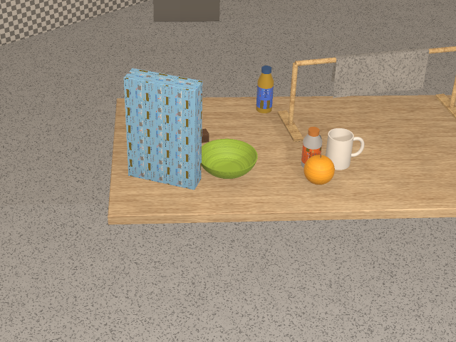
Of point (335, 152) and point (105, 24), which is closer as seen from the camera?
point (335, 152)

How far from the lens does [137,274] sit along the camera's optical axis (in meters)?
3.089

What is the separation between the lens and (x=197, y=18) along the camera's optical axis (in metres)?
4.919

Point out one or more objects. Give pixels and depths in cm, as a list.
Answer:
- mug (341,147): 222.7 cm
- bottle (311,144): 221.9 cm

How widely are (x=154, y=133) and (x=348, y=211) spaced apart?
53.7 cm

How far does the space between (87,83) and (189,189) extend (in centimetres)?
225.4

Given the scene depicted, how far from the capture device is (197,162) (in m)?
2.149

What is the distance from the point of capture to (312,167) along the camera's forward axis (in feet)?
7.105

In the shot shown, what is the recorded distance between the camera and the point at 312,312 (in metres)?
2.953

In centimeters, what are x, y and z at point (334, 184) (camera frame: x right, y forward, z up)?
(28.5, 221.1, -3.7)

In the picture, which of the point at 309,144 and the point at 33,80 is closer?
the point at 309,144

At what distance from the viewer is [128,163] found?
2.192 m

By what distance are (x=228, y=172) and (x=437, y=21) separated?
329.1cm

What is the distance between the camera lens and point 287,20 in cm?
498.9

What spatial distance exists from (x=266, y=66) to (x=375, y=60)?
320 mm

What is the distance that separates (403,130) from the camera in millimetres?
2447

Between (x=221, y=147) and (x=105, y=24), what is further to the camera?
(x=105, y=24)

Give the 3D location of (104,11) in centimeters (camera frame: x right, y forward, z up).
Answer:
(-74.5, 497.3, 96.0)
